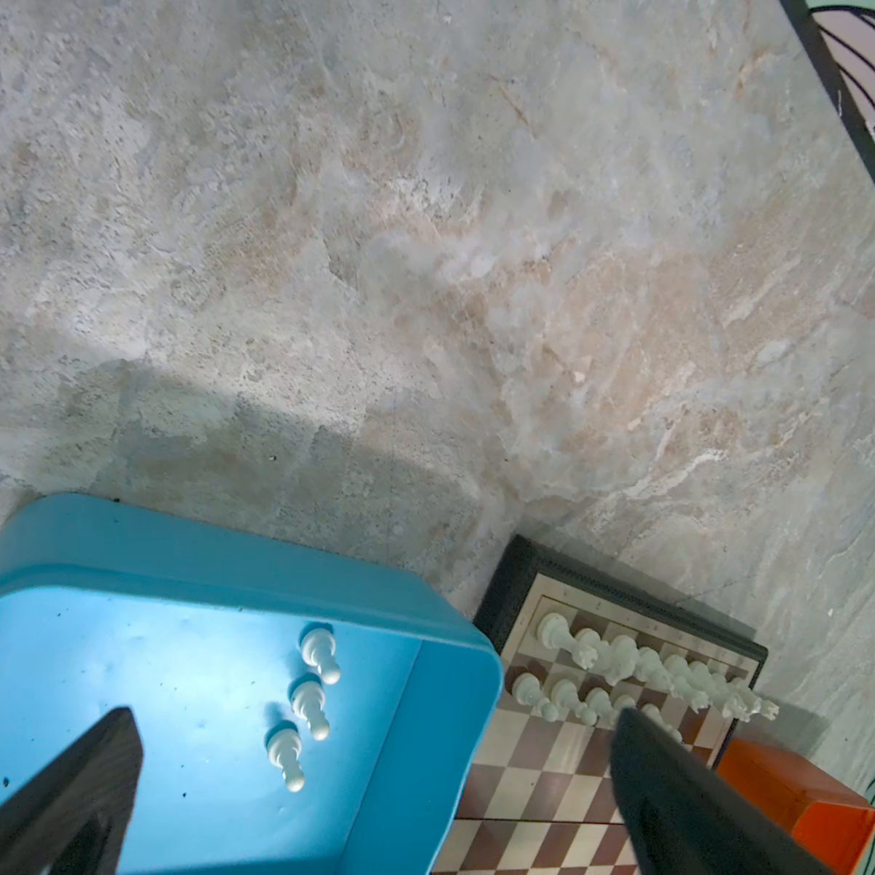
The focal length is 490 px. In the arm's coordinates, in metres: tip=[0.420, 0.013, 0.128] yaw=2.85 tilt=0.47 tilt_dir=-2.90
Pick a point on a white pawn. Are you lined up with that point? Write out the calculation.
White pawn: at (284, 745)
Spot straight below the gripper: (250, 517)
Offset right in the image: about 0.007 m
Offset up in the image: about -0.101 m
Image right, in the arm's axes = (cos(yaw), sin(yaw)) = (cos(2.85), sin(2.85)) = (-0.958, 0.287)
Image up, in the arm's axes = (-sin(yaw), cos(yaw)) = (-0.287, -0.958)
Move = offset right * image right + offset up * image up = 0.007 * (-0.958, 0.287) + (-0.101) * (-0.287, -0.958) = (0.022, 0.099) m
New position = tip + move = (0.420, 0.013) + (0.022, 0.099) = (0.442, 0.112) m
Distance to move = sqrt(0.022^2 + 0.099^2) = 0.101 m
Lined up (within 0.02 m)? 0.101 >= 0.02, so no
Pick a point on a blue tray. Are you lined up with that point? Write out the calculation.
Blue tray: at (119, 575)
Spot straight below the gripper: (250, 517)
Offset right in the image: about -0.045 m
Offset up in the image: about 0.011 m (as if seen from straight overhead; perspective puts the point's pixel below the landing spot)
Image right, in the arm's axes = (cos(yaw), sin(yaw)) = (cos(2.85), sin(2.85)) = (-0.958, 0.287)
Image up, in the arm's axes = (-sin(yaw), cos(yaw)) = (-0.287, -0.958)
Move = offset right * image right + offset up * image up = -0.045 * (-0.958, 0.287) + 0.011 * (-0.287, -0.958) = (0.040, -0.023) m
New position = tip + move = (0.420, 0.013) + (0.040, -0.023) = (0.460, -0.010) m
Distance to move = sqrt(0.040^2 + (-0.023)^2) = 0.046 m
Lined up (within 0.02 m)? 0.046 >= 0.02, so no
